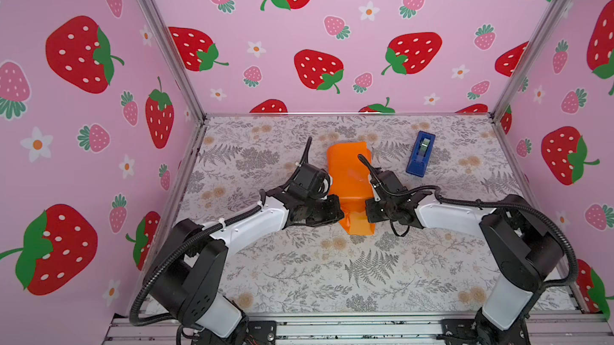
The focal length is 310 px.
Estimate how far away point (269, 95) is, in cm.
120.7
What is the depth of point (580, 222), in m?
0.833
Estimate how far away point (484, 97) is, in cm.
122.3
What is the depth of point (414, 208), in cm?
67.5
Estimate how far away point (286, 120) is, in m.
1.231
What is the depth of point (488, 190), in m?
1.024
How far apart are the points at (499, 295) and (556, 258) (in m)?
0.151
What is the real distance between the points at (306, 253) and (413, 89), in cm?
71.2
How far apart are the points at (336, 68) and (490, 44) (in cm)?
52.9
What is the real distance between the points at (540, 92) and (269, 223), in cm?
96.9
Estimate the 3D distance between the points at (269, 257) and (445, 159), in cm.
67.9
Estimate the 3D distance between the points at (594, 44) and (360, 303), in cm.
90.7
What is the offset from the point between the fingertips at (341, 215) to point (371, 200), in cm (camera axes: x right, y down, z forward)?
8.0, -4.3, -1.4
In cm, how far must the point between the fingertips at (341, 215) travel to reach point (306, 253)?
15.2
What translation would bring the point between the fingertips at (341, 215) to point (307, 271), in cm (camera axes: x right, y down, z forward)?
-9.6, 15.2, -1.5
